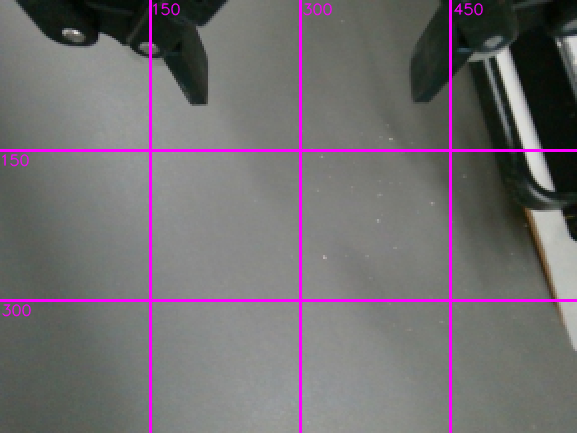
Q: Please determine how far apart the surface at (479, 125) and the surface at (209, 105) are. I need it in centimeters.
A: Approximately 26.6 centimeters
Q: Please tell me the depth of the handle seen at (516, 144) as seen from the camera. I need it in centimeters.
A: Approximately 19.4 centimeters
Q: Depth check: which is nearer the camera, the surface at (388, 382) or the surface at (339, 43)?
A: The surface at (388, 382)
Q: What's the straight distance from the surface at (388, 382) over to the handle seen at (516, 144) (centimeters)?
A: Approximately 20.9 centimeters
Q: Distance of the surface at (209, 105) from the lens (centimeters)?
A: Approximately 34.8 centimeters
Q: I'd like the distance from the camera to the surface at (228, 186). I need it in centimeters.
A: Approximately 32.9 centimeters
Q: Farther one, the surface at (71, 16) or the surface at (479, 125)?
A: The surface at (479, 125)
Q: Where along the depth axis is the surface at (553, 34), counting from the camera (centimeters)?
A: Approximately 10.2 centimeters
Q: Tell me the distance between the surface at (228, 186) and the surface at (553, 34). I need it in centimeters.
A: Approximately 26.4 centimeters
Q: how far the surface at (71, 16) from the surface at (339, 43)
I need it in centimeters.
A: Approximately 31.8 centimeters
